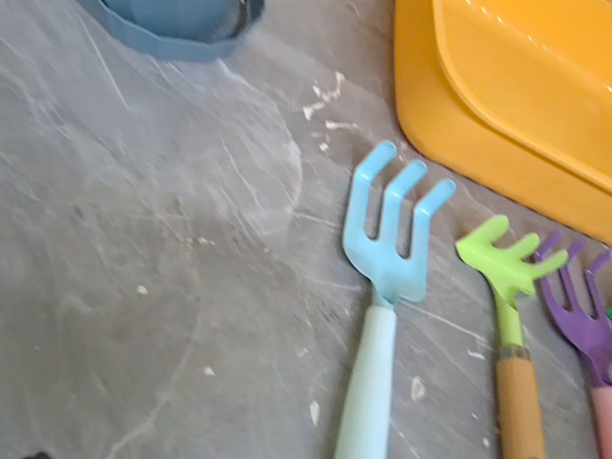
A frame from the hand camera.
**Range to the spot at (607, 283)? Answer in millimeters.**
425

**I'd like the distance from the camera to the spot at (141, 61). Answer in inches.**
11.0

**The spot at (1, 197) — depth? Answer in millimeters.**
212

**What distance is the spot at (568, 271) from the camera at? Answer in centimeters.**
39.7

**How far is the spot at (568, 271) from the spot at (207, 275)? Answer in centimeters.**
30.2

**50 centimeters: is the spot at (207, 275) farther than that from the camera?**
no

